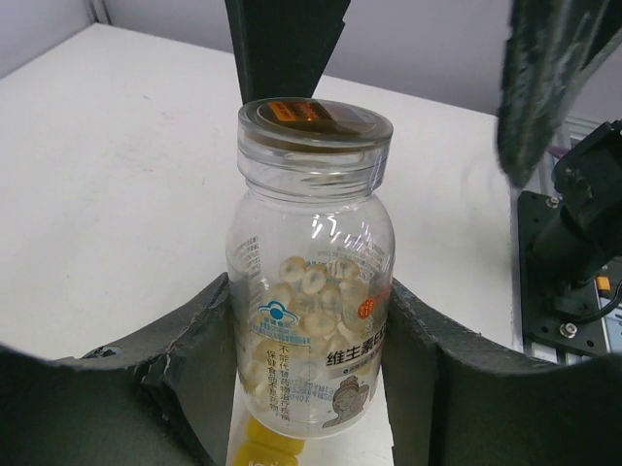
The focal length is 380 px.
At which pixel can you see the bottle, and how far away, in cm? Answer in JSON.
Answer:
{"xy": [312, 340], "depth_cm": 10.2}

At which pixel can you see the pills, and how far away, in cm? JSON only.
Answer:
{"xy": [309, 289], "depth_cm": 9.6}

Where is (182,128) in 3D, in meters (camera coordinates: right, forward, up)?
(-0.167, 0.490, 0.140)

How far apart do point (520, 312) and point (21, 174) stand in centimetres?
54.5

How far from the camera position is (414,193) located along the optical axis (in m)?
0.448

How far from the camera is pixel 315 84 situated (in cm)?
13.1

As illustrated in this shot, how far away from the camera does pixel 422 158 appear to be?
1.601 feet

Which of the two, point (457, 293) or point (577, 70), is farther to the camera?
point (457, 293)

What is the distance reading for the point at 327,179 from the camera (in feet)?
0.284

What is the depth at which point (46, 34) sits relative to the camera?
0.605 meters

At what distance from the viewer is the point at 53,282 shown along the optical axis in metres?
0.342

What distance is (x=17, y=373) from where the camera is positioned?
4.0cm

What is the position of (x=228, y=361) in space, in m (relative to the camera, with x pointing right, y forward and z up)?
(-0.026, 0.118, -0.039)

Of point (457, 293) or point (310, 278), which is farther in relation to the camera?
point (457, 293)

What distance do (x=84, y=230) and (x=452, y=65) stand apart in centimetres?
55.0

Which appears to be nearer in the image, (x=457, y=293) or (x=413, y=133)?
(x=457, y=293)

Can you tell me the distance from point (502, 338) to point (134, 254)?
1.155ft

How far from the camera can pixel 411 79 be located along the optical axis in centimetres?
61.0

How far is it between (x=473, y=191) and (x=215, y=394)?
1.409 ft
